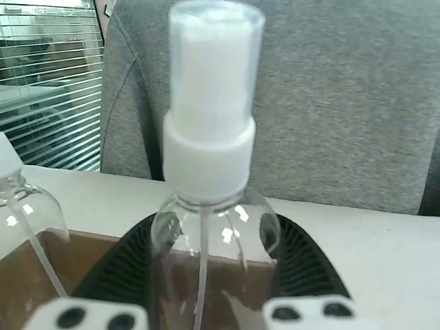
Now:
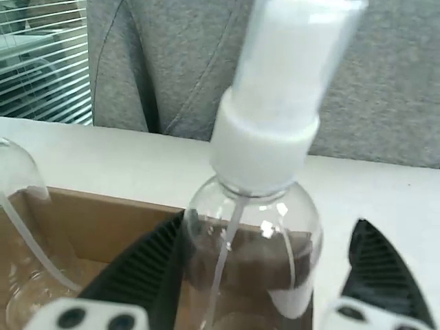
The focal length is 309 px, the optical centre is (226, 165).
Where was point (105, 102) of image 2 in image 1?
[114, 150]
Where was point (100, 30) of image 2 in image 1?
[113, 87]
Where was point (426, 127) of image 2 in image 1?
[402, 175]
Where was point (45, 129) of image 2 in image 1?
[55, 174]
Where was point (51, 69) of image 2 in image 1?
[59, 117]
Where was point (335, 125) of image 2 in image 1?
[321, 173]
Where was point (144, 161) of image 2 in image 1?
[147, 203]
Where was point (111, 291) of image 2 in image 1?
on the gripper
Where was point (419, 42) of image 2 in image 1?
[389, 103]
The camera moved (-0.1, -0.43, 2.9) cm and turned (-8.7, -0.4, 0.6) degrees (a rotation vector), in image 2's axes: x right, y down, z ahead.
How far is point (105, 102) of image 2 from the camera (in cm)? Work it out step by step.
In image 1: (114, 150)
Lens distortion: small
With the camera's turn undone = (114, 150) rotated by (8.7, 0.4, -0.6) degrees = (114, 104)
Disparity in x = 114 − 105 = 9 px, too small to triangulate
Depth ≈ 37.1 cm
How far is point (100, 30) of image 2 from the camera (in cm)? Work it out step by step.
In image 1: (113, 87)
Lens distortion: small
With the camera's turn undone = (113, 87) rotated by (8.7, 0.4, -0.6) degrees = (109, 36)
Disparity in x = 109 − 100 = 9 px, too small to triangulate
Depth ≈ 33.8 cm
